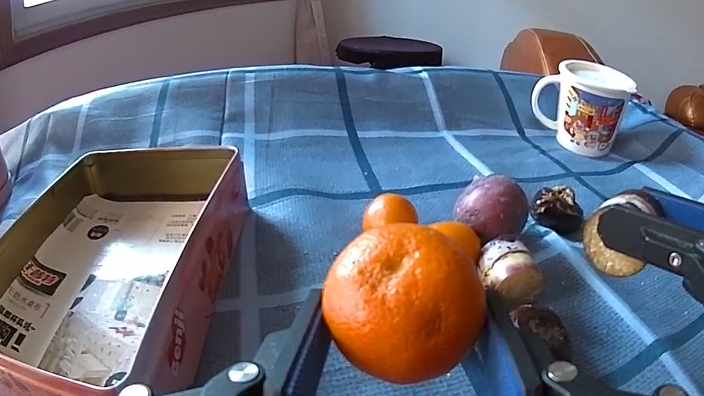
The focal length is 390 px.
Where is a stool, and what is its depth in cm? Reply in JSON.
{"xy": [381, 50], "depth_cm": 195.6}
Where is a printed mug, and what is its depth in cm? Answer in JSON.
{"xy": [594, 95], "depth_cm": 37.7}
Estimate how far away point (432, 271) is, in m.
0.096
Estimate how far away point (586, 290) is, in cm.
22.1
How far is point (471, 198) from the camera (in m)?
0.235
